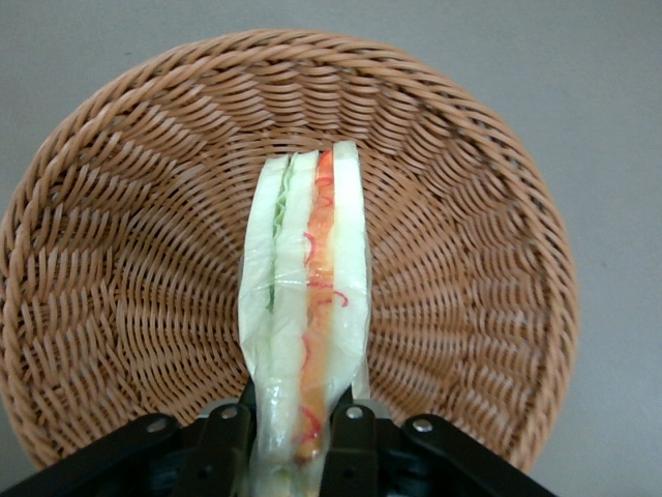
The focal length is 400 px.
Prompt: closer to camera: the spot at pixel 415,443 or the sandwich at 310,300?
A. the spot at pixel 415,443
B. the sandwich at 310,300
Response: A

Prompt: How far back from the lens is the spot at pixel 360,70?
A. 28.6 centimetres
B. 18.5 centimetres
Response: B

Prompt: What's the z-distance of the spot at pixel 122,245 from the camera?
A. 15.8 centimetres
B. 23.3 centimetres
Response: B

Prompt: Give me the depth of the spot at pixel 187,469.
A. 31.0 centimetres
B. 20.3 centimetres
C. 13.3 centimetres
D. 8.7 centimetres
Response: D

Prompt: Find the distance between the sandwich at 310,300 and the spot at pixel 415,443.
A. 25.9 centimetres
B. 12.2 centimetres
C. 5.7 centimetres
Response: C

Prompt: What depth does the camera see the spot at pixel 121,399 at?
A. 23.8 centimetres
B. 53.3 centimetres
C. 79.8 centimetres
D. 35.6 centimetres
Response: A

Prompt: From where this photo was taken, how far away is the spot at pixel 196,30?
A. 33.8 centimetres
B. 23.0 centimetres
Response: B

